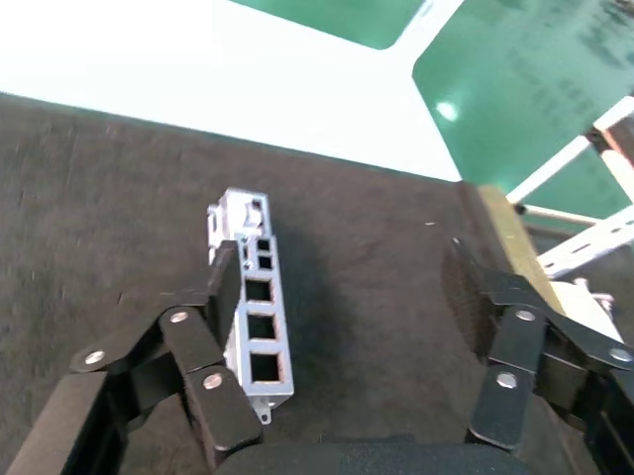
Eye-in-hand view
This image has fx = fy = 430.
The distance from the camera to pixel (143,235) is 0.252 meters.
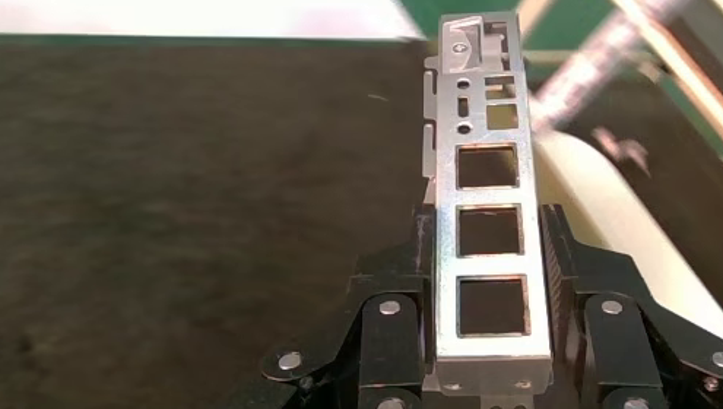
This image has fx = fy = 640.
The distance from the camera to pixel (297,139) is 0.392 meters.
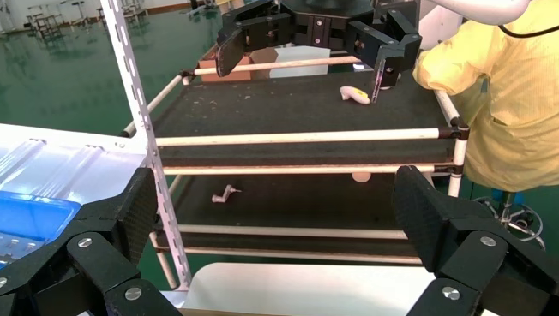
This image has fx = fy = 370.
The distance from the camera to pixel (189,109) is 1.494 meters.
